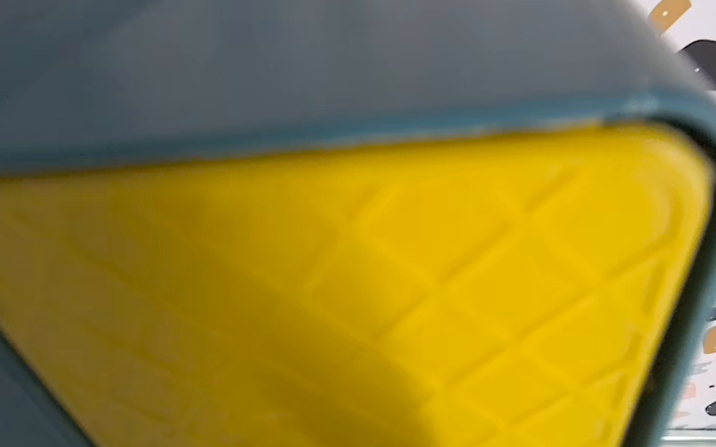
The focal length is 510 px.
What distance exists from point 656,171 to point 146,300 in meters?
0.051

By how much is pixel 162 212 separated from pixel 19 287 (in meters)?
0.020

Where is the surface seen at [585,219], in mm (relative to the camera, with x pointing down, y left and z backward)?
(0, -21, -46)

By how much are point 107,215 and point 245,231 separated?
0.013 metres

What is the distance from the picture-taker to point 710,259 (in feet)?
0.151

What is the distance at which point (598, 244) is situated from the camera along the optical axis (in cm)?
4.7

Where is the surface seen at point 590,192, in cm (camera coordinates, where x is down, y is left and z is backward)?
(-0.2, -2.0, -4.4)

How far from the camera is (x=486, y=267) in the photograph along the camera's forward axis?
49mm

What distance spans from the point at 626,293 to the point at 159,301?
0.158 ft

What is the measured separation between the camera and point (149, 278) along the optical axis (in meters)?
0.054

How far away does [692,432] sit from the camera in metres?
0.584

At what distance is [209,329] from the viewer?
0.057 m

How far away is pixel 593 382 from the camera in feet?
0.179

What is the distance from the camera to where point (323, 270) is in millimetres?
51

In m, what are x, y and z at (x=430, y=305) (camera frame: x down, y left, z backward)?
(0.008, -0.008, -0.052)

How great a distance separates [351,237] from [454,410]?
1.00 inches

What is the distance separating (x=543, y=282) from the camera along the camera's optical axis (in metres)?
0.049
